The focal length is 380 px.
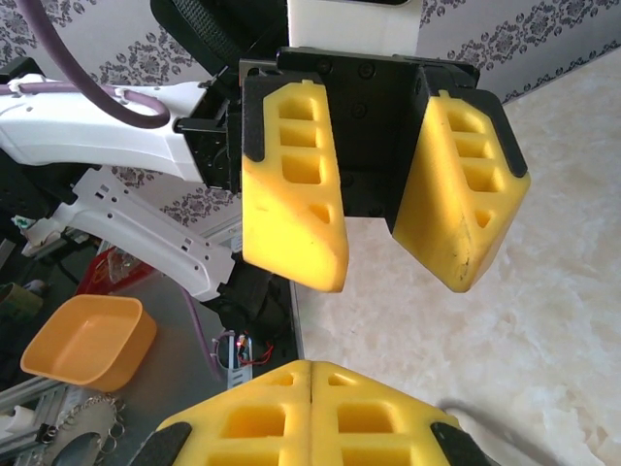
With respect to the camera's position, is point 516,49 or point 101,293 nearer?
point 516,49

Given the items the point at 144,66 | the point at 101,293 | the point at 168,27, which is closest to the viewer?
the point at 168,27

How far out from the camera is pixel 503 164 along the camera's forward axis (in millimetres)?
113

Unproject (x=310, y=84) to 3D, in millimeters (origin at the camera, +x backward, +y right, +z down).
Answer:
(-123, 0, -49)

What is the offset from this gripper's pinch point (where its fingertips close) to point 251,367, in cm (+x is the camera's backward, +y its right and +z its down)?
(-46.9, -8.8, 15.7)

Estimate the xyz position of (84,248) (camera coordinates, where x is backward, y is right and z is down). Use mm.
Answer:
(-1266, -755, 37)

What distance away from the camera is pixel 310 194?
3.86 inches

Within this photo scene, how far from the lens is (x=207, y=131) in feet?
0.82

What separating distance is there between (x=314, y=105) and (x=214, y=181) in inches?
6.91

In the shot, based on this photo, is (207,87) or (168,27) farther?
(207,87)

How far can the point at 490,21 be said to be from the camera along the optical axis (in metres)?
0.63

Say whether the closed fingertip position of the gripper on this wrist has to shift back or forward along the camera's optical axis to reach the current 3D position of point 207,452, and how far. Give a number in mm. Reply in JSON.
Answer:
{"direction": "back", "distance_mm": 36}

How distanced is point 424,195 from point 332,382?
7.4cm

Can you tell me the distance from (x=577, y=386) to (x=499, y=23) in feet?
1.89

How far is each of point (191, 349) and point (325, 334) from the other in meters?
0.25

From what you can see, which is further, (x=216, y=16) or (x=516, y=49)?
(x=516, y=49)

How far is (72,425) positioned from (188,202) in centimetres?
45.2

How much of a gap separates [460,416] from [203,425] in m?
0.41

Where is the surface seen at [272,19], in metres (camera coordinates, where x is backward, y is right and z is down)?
(-0.197, -0.020, -0.113)

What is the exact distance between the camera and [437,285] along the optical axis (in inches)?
19.99

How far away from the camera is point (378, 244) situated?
600 mm

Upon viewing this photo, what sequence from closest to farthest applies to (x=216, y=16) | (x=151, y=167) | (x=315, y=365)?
(x=315, y=365)
(x=216, y=16)
(x=151, y=167)

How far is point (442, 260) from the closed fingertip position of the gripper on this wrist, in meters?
0.05

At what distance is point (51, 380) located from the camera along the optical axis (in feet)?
2.48

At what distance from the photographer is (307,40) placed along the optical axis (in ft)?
0.49

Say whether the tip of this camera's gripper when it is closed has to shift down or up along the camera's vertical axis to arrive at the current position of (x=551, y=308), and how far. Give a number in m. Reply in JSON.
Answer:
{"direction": "down", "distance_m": 0.044}

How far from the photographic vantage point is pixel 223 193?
2.607 ft
